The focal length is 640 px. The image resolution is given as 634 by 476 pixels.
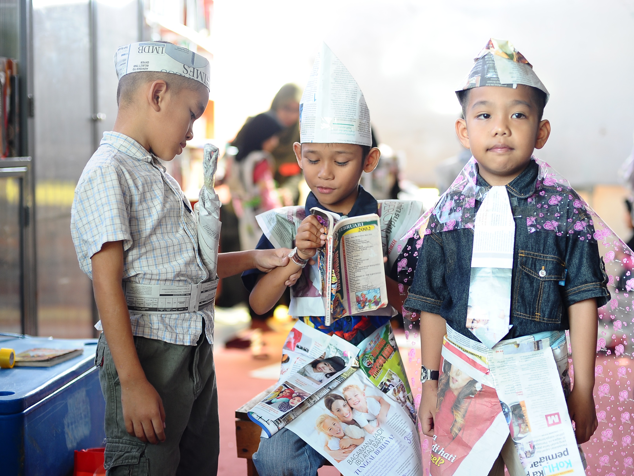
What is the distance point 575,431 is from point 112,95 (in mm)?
2519

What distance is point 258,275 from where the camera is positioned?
4.51ft

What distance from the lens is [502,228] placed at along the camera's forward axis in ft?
3.58

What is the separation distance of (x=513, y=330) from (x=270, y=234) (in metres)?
0.54

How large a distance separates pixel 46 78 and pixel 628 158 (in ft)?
11.3

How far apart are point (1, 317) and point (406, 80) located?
3252mm

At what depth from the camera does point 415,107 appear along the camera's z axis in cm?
457

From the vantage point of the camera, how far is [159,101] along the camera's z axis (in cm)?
117

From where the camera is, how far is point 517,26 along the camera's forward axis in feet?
14.4

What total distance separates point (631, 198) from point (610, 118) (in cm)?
131

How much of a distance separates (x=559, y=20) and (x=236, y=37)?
8.41ft

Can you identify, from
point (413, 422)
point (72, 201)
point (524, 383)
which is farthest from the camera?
point (72, 201)

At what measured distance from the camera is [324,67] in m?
1.30

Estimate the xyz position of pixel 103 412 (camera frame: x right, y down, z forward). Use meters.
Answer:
(-0.56, 0.46, 1.71)

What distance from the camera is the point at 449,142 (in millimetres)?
4546

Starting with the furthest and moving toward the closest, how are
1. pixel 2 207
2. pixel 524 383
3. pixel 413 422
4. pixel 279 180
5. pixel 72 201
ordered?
pixel 279 180, pixel 72 201, pixel 2 207, pixel 413 422, pixel 524 383

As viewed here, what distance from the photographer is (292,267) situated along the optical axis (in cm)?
127

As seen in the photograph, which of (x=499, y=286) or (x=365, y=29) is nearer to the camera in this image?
(x=499, y=286)

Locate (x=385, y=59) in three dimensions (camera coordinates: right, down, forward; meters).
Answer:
(0.49, -1.27, 4.55)

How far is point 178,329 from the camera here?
1160 millimetres

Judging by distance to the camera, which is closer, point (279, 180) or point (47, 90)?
point (47, 90)

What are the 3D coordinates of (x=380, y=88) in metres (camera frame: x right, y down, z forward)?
(0.45, -1.06, 4.57)

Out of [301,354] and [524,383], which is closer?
[524,383]
